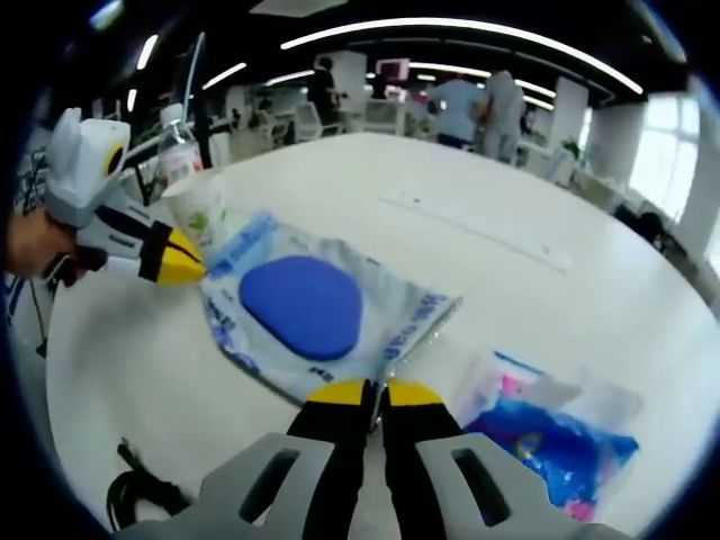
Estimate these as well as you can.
Input: Please compare the paper cup near (203,208) and the flat white strip near (473,225) and say which is nearer to the camera.
Output: the paper cup
Input: How far into the scene is the blue oval lid near (302,305), counting from the camera? (Unit: cm) No need to be exact. Spell it out.
Output: sixteen centimetres
Input: What's the range from the camera to the surface at (460,168)? (Unit: cm) No need to be exact. Spell it out.
Output: fifty-two centimetres
